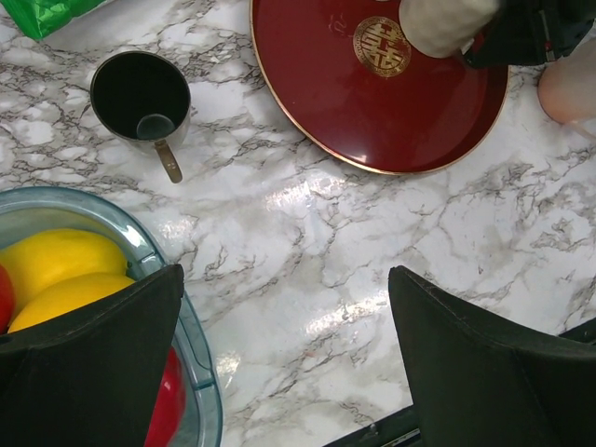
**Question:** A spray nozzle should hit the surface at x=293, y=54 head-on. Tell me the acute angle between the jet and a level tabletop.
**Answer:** 89°

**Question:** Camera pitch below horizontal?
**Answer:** 75°

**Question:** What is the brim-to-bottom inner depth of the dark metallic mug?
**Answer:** 0.082m

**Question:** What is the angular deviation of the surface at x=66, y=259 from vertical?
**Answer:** 71°

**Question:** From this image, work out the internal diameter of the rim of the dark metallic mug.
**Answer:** 0.061m

